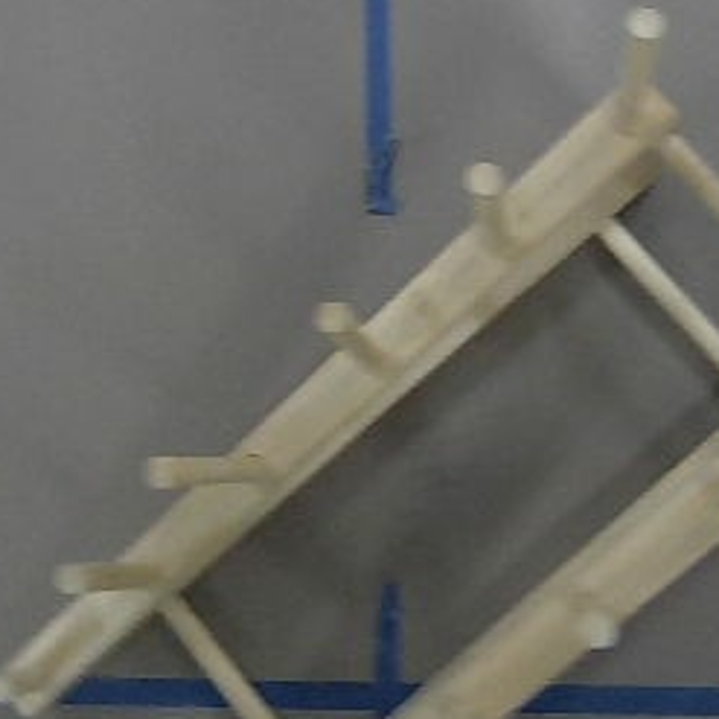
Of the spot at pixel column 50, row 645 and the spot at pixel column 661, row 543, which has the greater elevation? The spot at pixel column 661, row 543.
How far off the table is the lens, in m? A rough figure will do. 0.51m.
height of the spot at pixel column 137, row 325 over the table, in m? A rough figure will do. 0.00m.
